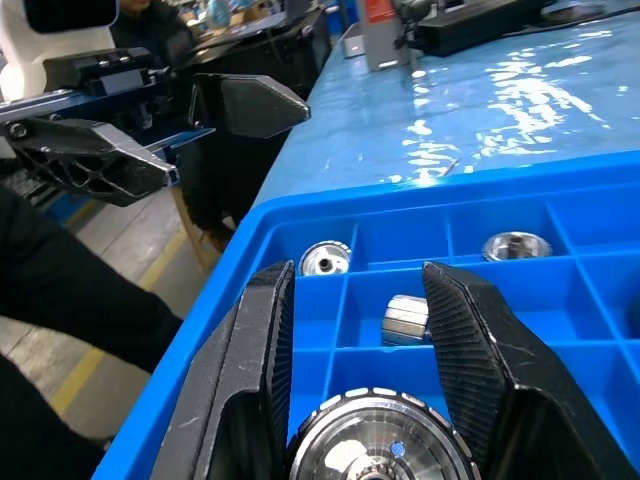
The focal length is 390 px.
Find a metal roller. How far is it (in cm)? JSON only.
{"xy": [381, 452], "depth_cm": 6.8}
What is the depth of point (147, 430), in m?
0.146
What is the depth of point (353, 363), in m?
0.170
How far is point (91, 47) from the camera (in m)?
0.163
